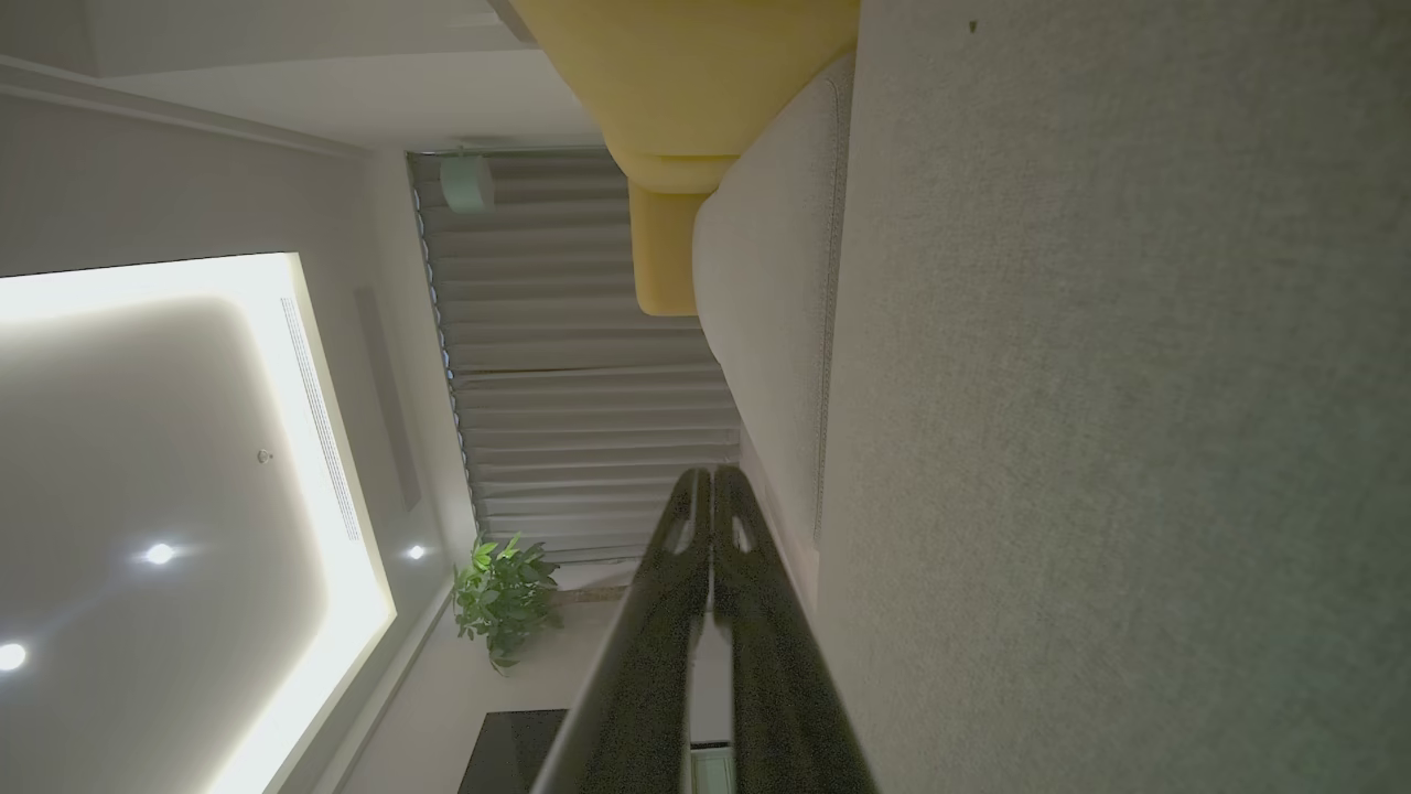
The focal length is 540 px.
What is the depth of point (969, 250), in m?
0.197
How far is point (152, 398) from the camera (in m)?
2.006
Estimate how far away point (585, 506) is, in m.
4.273
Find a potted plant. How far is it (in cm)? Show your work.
Position in the image: (507, 586)
Edges: (459, 635), (548, 562)
Span in the image = sqrt((548 - 459)**2 + (635 - 562)**2) = 115 px
Physical span ~ 71.2 cm
Depth = focal length * physical span / span in the image = 540 * 71.2 / 115 = 334.3 cm
